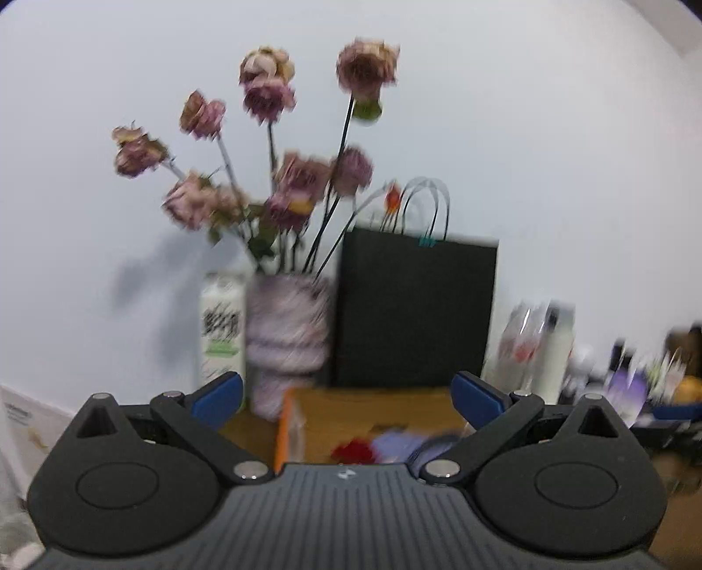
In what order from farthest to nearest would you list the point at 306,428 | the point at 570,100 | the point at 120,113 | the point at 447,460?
the point at 570,100 > the point at 120,113 > the point at 306,428 > the point at 447,460

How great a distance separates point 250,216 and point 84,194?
468mm

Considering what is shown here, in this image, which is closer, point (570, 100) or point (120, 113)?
point (120, 113)

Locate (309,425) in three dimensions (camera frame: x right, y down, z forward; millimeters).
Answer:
(-63, 210, 490)

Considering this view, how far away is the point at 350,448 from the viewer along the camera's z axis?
0.38 metres

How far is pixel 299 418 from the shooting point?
1.557 ft

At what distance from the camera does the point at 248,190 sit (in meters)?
0.58

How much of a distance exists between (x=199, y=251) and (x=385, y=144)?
0.41m

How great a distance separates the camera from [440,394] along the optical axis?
1.674 feet

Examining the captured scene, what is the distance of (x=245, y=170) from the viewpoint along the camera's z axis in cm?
57.5

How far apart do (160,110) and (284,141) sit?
0.995 feet

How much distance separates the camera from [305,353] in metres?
0.49

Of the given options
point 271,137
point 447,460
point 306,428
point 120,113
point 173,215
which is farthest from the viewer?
point 120,113

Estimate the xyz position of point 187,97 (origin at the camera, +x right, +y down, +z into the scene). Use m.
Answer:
(-0.343, -0.417, 0.545)

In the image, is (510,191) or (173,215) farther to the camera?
(510,191)

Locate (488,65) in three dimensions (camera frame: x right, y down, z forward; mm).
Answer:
(340, -557, 599)

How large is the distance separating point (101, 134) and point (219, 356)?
0.59 metres

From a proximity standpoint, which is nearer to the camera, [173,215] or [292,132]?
[173,215]

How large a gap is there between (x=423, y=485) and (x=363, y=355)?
46.1 cm

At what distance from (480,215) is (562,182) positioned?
0.27m

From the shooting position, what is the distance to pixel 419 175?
1.996ft

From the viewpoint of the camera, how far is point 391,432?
0.49 metres

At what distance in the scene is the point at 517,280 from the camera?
2.139 feet
